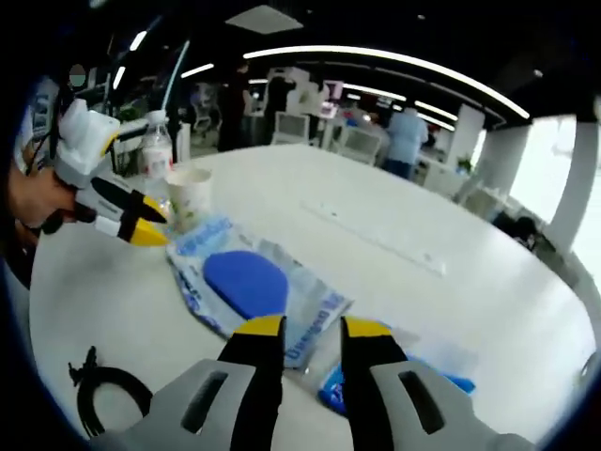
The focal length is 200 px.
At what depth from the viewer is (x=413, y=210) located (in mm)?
494

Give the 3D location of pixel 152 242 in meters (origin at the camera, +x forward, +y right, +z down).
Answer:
(0.175, -0.178, 0.016)

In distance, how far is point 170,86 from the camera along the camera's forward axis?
1.110 feet

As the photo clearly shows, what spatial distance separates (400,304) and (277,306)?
6.00 inches

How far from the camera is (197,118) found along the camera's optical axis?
3.40 metres

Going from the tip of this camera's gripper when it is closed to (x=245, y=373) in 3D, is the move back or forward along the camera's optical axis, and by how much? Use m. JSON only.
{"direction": "back", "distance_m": 0.072}

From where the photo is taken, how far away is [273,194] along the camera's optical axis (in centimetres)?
41.5

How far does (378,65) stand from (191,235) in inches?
220.41

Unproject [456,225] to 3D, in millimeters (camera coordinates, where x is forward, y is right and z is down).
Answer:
(484, 451, -9)

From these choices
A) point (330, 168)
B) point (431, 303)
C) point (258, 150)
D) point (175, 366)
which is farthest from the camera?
point (258, 150)

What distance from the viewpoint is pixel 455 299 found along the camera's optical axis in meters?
0.23

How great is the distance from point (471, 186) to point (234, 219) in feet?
6.51

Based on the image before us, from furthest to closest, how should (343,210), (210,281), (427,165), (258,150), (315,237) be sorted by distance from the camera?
(427,165) → (258,150) → (343,210) → (315,237) → (210,281)

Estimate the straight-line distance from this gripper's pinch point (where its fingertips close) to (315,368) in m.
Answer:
0.07

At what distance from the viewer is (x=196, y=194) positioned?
22.9 centimetres

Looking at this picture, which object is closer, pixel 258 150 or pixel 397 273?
pixel 397 273

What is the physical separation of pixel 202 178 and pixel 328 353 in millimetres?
278

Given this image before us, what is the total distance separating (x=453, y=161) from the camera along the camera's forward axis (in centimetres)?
396.9

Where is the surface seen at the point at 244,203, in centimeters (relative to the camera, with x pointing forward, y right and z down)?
(36.2, -12.1, -4.8)

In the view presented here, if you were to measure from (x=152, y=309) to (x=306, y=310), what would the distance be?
0.542 feet

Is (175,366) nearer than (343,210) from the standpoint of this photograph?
Yes

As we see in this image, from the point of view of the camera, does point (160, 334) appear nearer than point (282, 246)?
Yes

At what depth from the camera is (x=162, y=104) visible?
356mm

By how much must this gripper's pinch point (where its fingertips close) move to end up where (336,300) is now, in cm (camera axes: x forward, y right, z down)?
(6.7, 1.8, 1.8)

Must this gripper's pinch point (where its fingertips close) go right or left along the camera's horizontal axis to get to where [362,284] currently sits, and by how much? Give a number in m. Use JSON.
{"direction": "right", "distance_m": 0.058}

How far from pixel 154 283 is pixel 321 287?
0.20 metres

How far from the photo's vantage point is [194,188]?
22.2 cm
